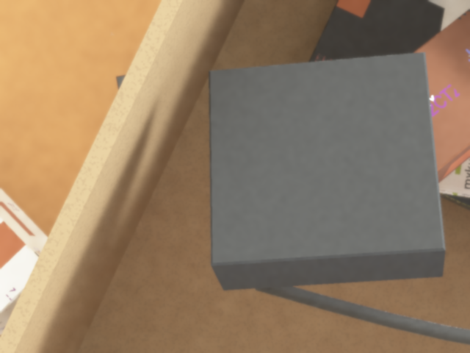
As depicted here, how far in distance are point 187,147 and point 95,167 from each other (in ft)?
0.72

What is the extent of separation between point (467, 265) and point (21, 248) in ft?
0.77

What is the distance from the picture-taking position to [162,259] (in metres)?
0.58

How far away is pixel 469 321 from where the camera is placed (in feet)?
1.91

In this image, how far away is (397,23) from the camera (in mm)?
548

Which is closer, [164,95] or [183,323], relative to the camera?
[164,95]

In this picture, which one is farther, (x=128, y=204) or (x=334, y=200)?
(x=128, y=204)

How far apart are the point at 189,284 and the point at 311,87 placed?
20.5 centimetres

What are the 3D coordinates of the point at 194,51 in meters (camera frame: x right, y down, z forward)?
(-0.018, -0.054, 0.474)

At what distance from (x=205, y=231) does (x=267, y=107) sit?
7.44 inches

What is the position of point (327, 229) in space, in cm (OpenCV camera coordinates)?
(3.3, 1.9, 38.4)

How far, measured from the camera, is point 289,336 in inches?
22.87

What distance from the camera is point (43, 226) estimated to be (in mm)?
588

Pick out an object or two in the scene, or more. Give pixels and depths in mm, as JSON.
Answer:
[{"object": "box", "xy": [324, 173], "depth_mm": 392}]

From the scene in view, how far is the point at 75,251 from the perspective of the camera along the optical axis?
397 millimetres

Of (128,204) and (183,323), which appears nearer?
(128,204)

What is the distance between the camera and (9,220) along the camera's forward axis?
52.3 cm

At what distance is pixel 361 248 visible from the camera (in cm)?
37.9
